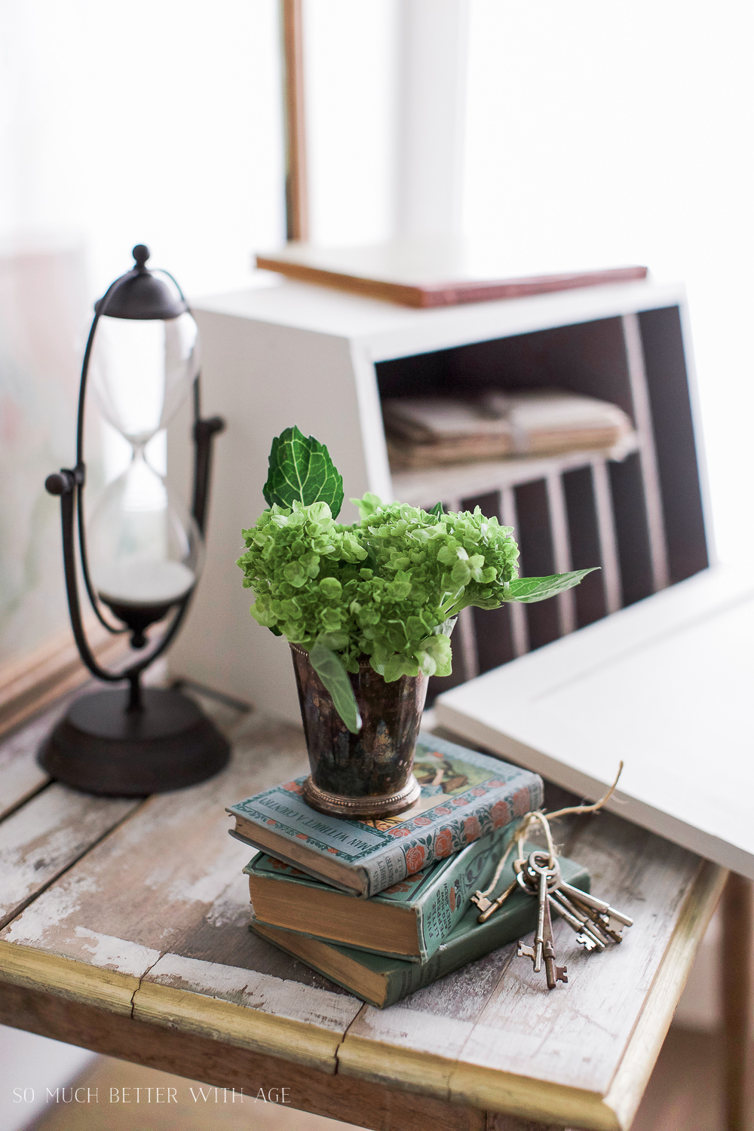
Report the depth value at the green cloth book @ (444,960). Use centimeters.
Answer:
Approximately 78.7 cm.
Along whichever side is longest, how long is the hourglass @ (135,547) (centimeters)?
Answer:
36.0 cm.
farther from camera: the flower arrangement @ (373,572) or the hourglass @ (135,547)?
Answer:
The hourglass, by depth.
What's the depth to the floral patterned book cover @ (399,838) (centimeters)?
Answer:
Maybe 77.6 cm.
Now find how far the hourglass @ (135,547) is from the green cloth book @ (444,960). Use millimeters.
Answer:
I'd say 389 mm.
